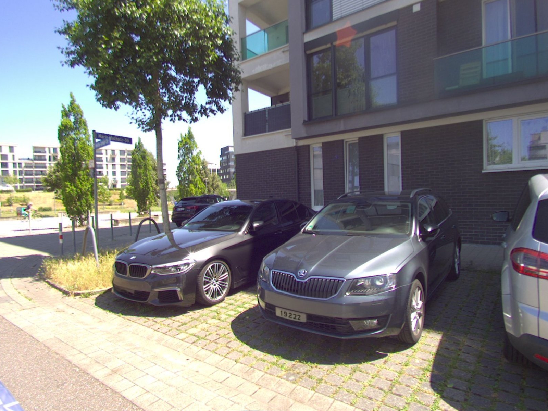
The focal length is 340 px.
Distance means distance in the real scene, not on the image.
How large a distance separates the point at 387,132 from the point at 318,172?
262 centimetres

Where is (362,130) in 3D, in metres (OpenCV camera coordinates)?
(2.65, -2.19, 10.38)

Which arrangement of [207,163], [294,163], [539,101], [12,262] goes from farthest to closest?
[207,163]
[294,163]
[12,262]
[539,101]

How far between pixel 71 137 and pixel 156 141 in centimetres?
1483

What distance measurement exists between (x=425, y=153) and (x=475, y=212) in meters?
1.92

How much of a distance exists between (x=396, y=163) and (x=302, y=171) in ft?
10.1

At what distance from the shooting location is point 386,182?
1026cm

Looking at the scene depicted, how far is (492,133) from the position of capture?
8961 millimetres

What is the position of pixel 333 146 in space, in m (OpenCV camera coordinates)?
(1.90, -1.83, 11.04)

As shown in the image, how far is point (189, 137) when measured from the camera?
2737 centimetres

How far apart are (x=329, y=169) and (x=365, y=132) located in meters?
1.57

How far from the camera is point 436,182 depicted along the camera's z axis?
30.8ft

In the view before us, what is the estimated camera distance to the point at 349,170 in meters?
11.0

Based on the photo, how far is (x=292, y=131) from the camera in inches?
455

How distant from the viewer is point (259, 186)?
12.9 m

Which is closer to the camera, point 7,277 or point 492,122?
point 7,277

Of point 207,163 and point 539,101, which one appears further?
point 207,163

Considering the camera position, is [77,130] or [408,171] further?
[77,130]

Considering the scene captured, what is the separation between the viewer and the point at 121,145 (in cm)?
771

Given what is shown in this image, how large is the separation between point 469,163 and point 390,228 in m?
4.26

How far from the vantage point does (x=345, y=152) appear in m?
11.0

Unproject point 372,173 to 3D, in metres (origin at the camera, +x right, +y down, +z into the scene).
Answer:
(2.92, -0.92, 10.36)

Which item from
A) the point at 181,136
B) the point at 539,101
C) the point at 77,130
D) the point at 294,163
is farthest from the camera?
the point at 181,136
